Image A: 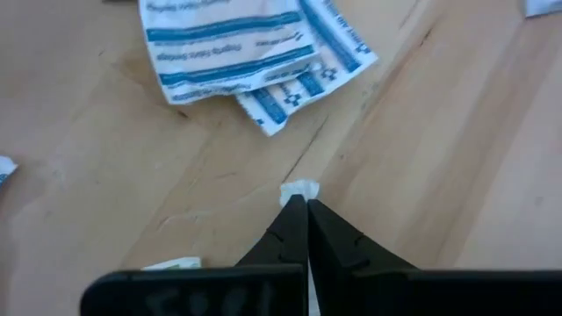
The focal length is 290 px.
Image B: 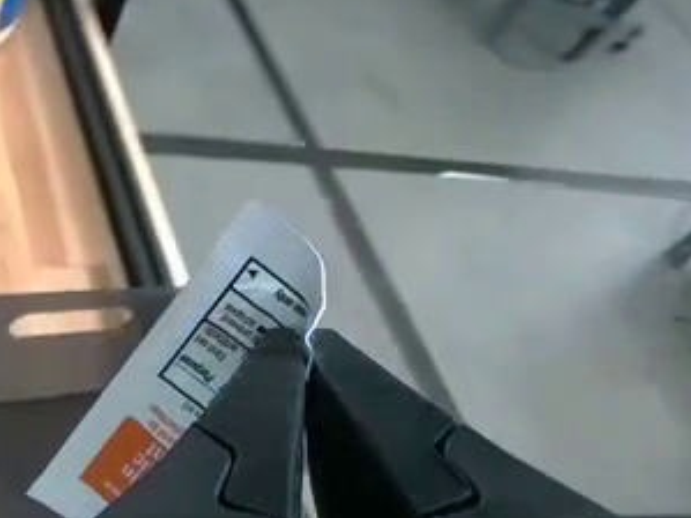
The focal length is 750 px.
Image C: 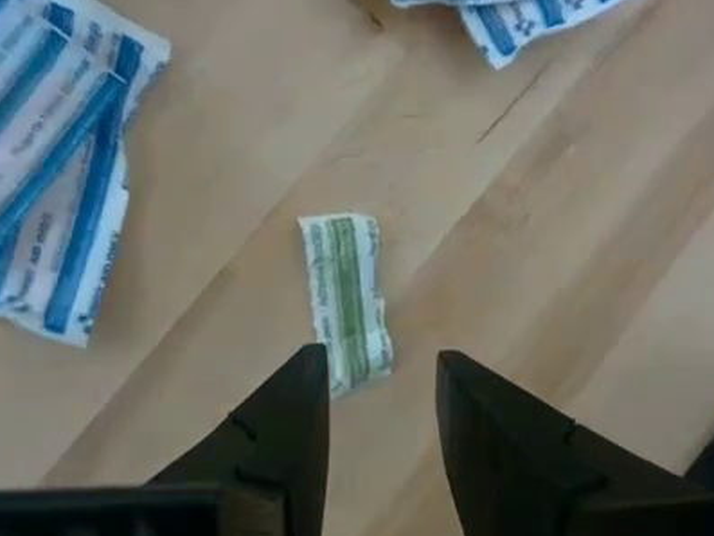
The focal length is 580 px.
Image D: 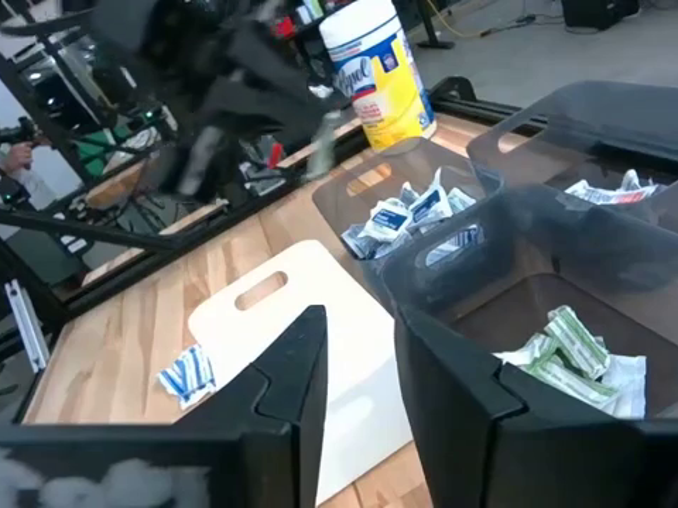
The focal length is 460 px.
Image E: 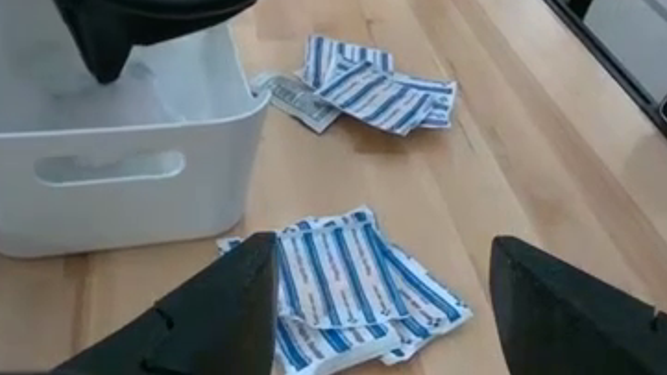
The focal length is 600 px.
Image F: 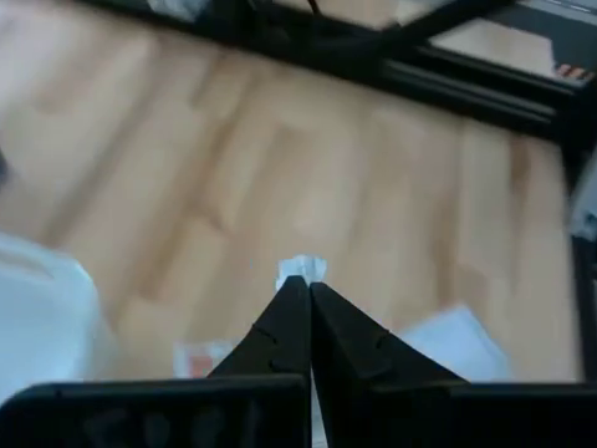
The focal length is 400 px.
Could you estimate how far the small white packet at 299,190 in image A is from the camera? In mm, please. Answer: About 116 mm
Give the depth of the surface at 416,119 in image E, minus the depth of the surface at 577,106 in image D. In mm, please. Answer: -71 mm
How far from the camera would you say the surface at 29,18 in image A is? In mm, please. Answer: About 101 mm
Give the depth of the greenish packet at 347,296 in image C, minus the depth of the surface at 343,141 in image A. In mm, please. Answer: 54 mm
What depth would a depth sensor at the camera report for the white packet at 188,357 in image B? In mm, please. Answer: About 115 mm
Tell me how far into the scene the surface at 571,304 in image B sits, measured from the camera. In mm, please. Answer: About 2422 mm
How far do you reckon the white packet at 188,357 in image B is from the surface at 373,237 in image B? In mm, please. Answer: About 2004 mm
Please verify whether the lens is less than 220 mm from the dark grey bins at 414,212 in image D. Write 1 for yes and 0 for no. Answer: 0
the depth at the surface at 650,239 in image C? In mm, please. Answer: About 204 mm
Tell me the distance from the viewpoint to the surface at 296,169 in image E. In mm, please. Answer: About 343 mm
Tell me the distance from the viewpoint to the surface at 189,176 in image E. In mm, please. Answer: About 257 mm
